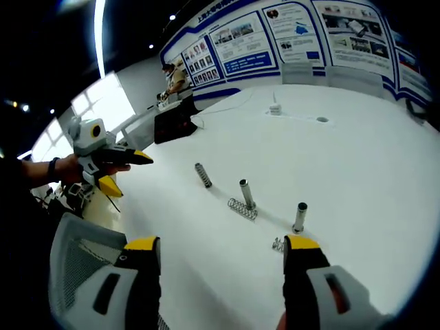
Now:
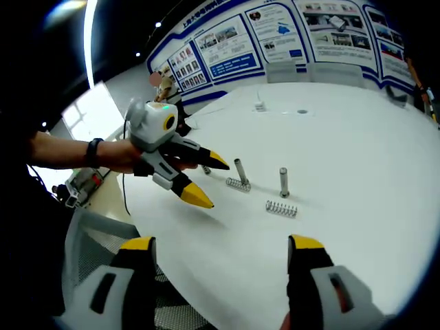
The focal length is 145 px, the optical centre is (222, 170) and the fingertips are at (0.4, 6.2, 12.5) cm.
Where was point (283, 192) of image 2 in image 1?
[296, 227]
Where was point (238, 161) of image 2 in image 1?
[245, 183]
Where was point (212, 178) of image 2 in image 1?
[212, 194]
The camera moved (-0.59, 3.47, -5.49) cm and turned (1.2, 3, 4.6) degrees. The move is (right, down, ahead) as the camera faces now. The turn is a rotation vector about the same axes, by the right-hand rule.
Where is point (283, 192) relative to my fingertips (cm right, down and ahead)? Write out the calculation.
Same point in image 1: (296, 227)
Lens distortion: too large to triangulate
Depth ~ 22.3 cm
Right of the camera ~ 10.1 cm
Down from the camera ~ 3.7 cm
Offset = (right, down, depth) - fingertips = (10.1, 3.7, 22.3) - (0.4, 6.2, 12.5) = (9.7, -2.5, 9.8) cm
Is that point where the fingertips would close? no
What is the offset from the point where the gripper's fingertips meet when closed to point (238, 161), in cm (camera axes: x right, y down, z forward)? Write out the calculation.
Same point in image 1: (245, 183)
Lens distortion: small
With the camera's turn undone = (245, 183) rotated by (-1.2, -3, -4.6) degrees = (238, 184)
Shift in y = 184 - 161 = 23 px
Pixels from centre = 184 - 170 = 14 px
Depth = (focal length * move down - pixels from centre * move ahead) / shift = (145 * 3.47 - 14 * (-5.49)) / 23 = (503.15 - (-76.86)) / 23 = 580.01 / 23 = 25.2 cm
Right of the camera = (x - centre x) * depth / focal length = (238 - 222) * 25.2 / 145 = 2.8 cm
Down from the camera = (y - centre y) * depth / focal length = (161 - 170) * 25.2 / 145 = -1.6 cm
Offset = (right, down, depth) - fingertips = (2.8, -1.6, 25.2) - (0.4, 6.2, 12.5) = (2.4, -7.8, 12.7) cm
Is that point where the fingertips would close? no
